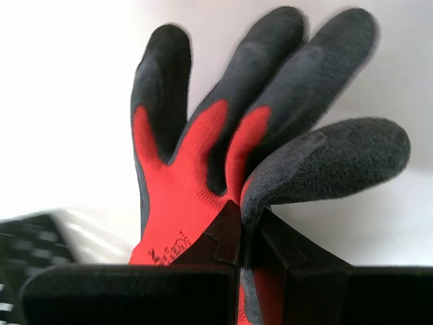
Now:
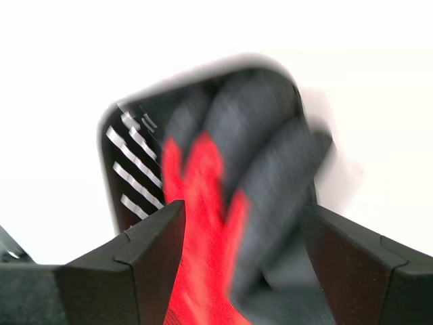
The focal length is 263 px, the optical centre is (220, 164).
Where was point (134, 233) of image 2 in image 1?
on the gripper
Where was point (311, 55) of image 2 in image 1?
[44, 195]
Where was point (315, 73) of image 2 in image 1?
[50, 205]
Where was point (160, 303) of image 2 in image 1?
on the gripper
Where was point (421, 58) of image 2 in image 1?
[88, 180]
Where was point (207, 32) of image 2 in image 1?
out of view
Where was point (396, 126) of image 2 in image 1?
[99, 225]
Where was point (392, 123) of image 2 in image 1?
[96, 224]
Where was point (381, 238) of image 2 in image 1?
on the gripper
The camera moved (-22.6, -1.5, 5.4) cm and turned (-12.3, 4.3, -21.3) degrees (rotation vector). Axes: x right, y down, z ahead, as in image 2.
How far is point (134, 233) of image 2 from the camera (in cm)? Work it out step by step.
Same point in image 1: it moves with the camera, so can't triangulate
Depth: about 7.3 cm
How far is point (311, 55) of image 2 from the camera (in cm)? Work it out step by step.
Same point in image 1: (44, 195)
Lens distortion: small
Without the rotation = (44, 195) rotated by (12.3, -4.3, 21.3) degrees = (21, 64)
Disparity in x = 21 - 311 = -290 px
Pixels from centre = 21 - 220 = -199 px
Depth = (focal length * move right - pixels from centre * move ahead) / disparity = (263 * (-22.6) - (-199) * 5.4) / (-290) = (-5943.8 - (-1074.6)) / (-290) = -4869.2 / (-290) = 16.8 cm
